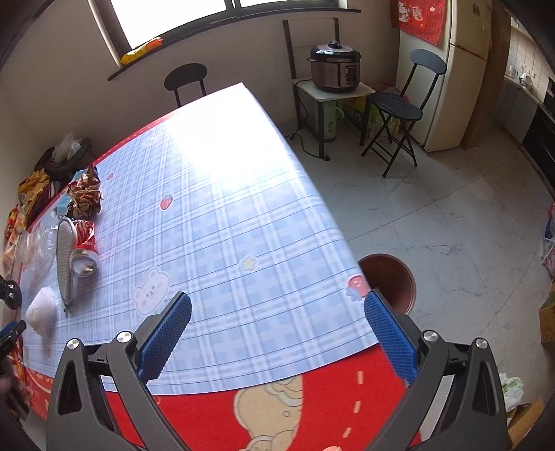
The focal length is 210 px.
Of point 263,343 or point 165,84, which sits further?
point 165,84

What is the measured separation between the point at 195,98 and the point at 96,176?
38.32 inches

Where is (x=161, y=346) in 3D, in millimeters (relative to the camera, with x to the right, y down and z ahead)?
(-49, 50, 72)

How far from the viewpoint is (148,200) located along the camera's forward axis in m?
0.31

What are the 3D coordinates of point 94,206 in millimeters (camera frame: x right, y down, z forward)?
(-370, -48, 313)

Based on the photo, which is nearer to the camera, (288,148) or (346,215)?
(288,148)

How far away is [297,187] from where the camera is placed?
0.858 feet

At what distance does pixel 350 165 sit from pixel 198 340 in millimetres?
1271

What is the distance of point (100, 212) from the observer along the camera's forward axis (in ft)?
1.09

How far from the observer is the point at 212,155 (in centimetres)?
33.2

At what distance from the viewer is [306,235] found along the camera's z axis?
22.8 cm

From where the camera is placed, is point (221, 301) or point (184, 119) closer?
point (221, 301)

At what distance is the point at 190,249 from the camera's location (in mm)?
248

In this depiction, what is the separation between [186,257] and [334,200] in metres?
0.98

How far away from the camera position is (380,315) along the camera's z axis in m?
0.09

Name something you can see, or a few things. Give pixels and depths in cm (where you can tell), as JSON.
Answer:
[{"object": "pressure cooker", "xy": [335, 68], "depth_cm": 79.6}, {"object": "brown round bin", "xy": [390, 279], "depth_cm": 70.5}, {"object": "can", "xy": [84, 258]}]

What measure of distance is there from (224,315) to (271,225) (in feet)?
0.36

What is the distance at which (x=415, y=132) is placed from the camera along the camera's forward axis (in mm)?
1191
